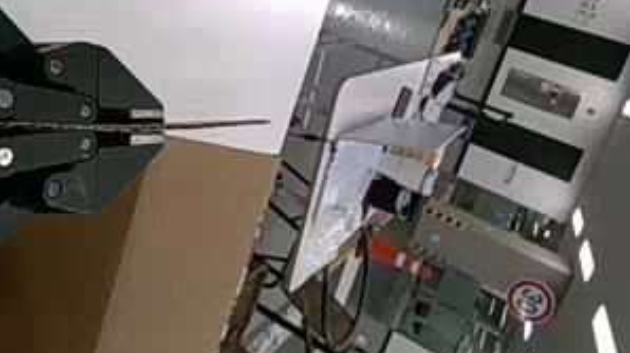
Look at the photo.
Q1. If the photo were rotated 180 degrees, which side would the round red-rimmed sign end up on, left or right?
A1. left

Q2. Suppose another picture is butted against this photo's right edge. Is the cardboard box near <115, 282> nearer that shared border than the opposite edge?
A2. no

